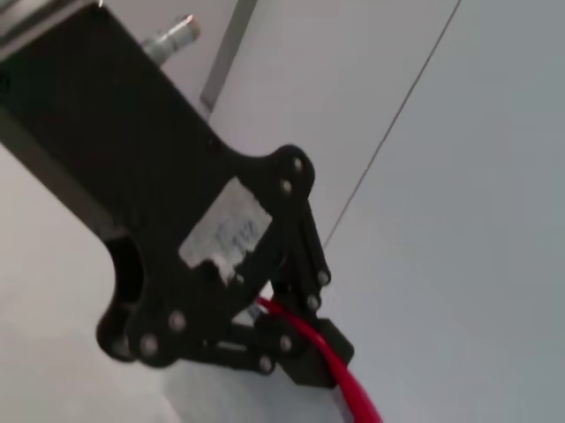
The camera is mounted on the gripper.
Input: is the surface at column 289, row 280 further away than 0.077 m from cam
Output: yep
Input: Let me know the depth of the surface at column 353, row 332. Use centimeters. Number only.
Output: 50.3
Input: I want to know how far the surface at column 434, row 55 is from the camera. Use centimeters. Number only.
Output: 47.1
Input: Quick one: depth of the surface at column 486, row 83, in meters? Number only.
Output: 0.420
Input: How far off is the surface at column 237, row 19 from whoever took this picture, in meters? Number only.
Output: 0.800
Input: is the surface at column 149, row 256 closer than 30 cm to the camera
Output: yep
